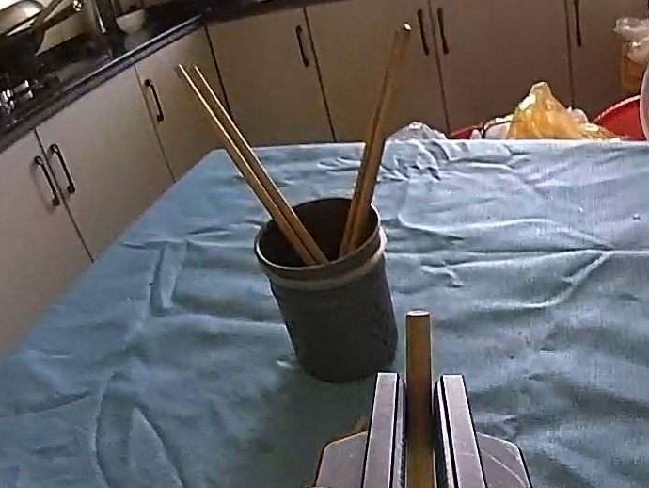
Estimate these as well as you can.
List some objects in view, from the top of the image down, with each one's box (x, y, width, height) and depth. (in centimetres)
1. plastic bag: [507, 82, 107, 58], 92.8 cm
2. dark gray cup: [255, 198, 143, 184], 35.4 cm

